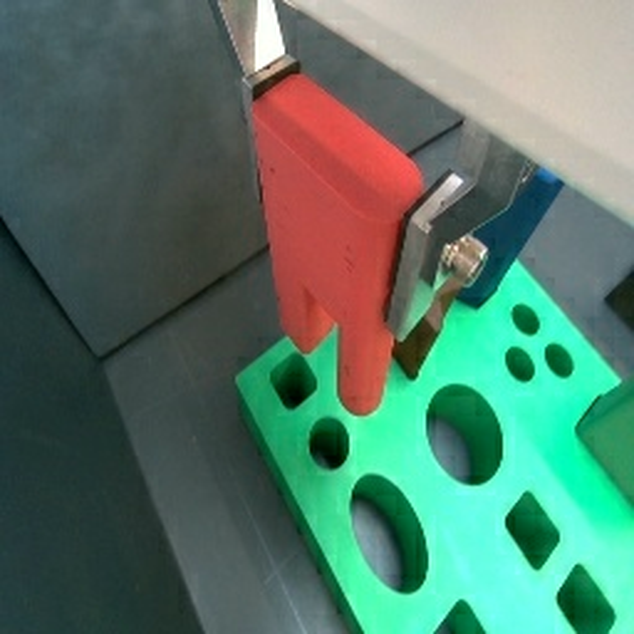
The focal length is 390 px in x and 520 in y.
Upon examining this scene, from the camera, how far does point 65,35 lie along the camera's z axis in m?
0.26

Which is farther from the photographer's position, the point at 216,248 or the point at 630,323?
the point at 630,323

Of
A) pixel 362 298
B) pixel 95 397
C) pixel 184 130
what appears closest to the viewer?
pixel 362 298

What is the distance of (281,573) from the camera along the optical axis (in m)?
0.26

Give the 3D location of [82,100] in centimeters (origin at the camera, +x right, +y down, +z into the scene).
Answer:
(-15.9, -11.5, 26.9)

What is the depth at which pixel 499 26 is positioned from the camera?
0.202 feet

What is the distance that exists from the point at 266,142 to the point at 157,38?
210 millimetres

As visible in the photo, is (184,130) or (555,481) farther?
(184,130)

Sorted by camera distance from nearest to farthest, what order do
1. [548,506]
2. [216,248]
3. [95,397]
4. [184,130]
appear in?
[548,506], [95,397], [184,130], [216,248]

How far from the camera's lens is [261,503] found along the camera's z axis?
27.8 centimetres

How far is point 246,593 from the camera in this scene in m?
0.26

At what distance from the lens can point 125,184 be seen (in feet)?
0.96

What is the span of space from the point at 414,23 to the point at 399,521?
0.793 feet

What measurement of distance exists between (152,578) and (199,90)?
26.4 centimetres

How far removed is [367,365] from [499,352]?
0.542 ft

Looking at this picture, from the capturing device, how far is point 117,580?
0.20m

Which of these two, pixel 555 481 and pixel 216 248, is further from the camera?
pixel 216 248

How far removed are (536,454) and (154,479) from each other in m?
0.26

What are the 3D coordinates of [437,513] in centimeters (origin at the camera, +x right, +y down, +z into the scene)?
(7.8, 8.9, 23.6)

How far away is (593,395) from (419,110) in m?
0.27

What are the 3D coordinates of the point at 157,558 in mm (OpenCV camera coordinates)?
(-97, 114, 245)

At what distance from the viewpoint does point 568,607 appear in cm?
25.2

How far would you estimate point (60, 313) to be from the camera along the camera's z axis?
288mm
